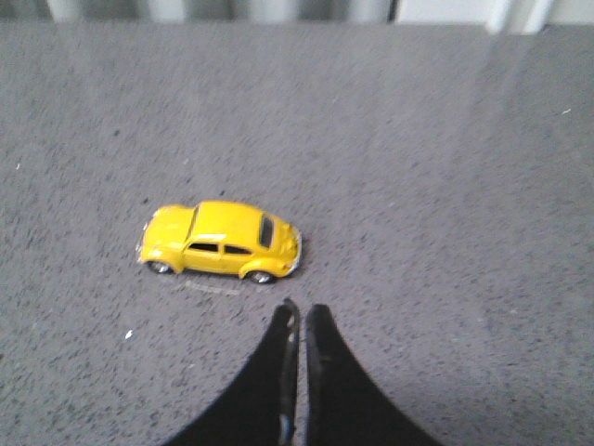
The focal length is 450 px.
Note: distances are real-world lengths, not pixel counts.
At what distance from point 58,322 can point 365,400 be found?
27.3cm

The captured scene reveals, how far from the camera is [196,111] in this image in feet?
1.42

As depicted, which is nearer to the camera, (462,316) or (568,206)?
(462,316)

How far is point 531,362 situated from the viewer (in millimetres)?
284

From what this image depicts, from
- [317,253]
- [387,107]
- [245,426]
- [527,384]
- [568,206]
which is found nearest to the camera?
[245,426]

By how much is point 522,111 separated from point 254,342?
346 millimetres

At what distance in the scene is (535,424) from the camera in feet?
0.85

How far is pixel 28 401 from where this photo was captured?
10.15 inches

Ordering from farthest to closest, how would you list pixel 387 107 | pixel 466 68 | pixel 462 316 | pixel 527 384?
pixel 466 68
pixel 387 107
pixel 462 316
pixel 527 384

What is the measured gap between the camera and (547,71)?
50.0 cm

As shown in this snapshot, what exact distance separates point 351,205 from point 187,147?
15.3 cm

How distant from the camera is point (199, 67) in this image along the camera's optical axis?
47.9 cm

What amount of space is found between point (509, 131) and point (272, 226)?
0.26 metres

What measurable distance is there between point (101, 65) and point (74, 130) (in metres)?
0.10

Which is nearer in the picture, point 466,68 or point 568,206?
point 568,206

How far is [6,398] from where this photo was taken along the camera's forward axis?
259 millimetres

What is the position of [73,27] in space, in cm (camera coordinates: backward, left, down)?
(-51.9, 25.7, -21.0)

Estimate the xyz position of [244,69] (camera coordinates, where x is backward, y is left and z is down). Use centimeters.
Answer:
(-48.0, 5.9, -15.1)

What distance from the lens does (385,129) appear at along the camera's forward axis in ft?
1.40

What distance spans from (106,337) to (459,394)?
21.7 centimetres

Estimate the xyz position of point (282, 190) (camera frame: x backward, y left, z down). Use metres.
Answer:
(-0.371, 0.015, -0.019)

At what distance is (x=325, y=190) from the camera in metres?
0.37

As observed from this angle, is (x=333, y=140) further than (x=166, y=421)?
Yes
